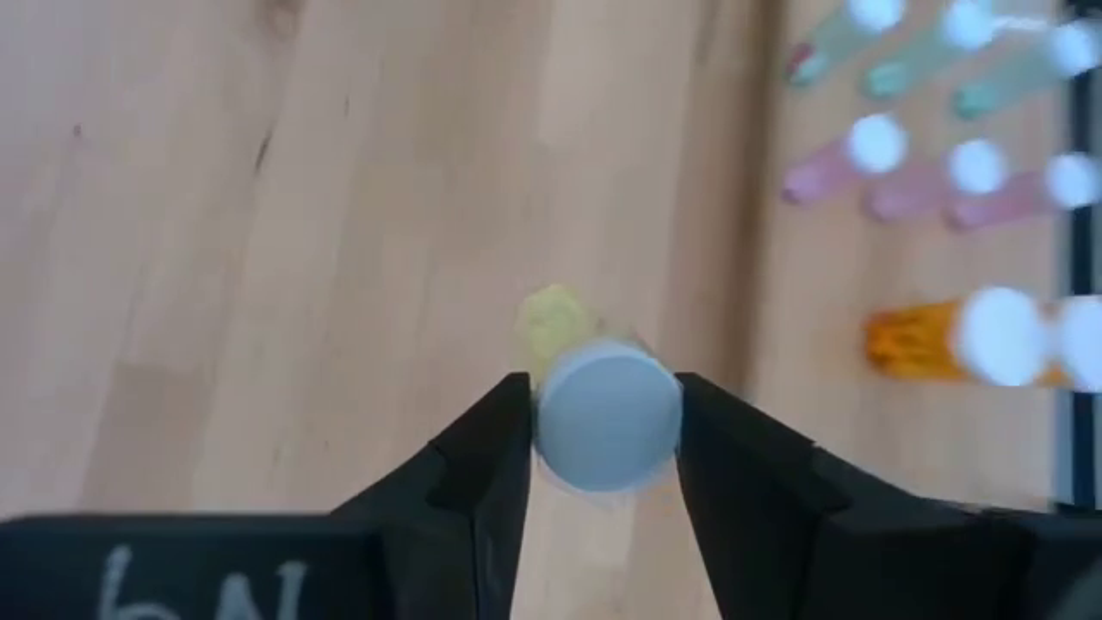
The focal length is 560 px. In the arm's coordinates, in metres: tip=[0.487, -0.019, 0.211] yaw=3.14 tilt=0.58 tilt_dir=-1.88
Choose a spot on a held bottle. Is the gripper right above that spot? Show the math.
Held bottle: pixel (601, 414)
Where the gripper would land: (603, 401)
Offset right in the picture ≈ -0.006 m
Offset up in the picture ≈ -0.002 m
Picture right, in the arm's axes = (cos(yaw), sin(yaw)) = (cos(3.14), sin(3.14)) = (-1.000, 0.002)
Picture up, in the arm's axes = (-sin(yaw), cos(yaw)) = (-0.002, -1.000)
Move = offset right × picture right + offset up × picture up = -0.006 × (-1.000, 0.002) + (-0.002) × (-0.002, -1.000) = (0.006, 0.002) m
New position = tip + move = (0.487, -0.019) + (0.006, 0.002) = (0.493, -0.017) m
Length of the move = √(0.006² + 0.002²) = 0.006 m
Lined up (within 0.02 m)? 0.006 < 0.02, so yes
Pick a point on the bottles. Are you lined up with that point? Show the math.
Bottles: pixel (965, 336)
Where the gripper would land: (603, 401)
Offset right in the picture ≈ 0.199 m
Offset up in the picture ≈ 0.031 m
Picture right, in the arm's axes = (cos(yaw), sin(yaw)) = (cos(3.14), sin(3.14)) = (-1.000, 0.002)
Picture up, in the arm's axes = (-sin(yaw), cos(yaw)) = (-0.002, -1.000)
Move = offset right × picture right + offset up × picture up = 0.199 × (-1.000, 0.002) + 0.031 × (-0.002, -1.000) = (-0.199, -0.031) m
New position = tip + move = (0.487, -0.019) + (-0.199, -0.031) = (0.288, -0.050) m
Length of the move = √((-0.199)² + (-0.031)²) = 0.201 m
Lined up (within 0.02 m)? 0.201 ≥ 0.02, so no
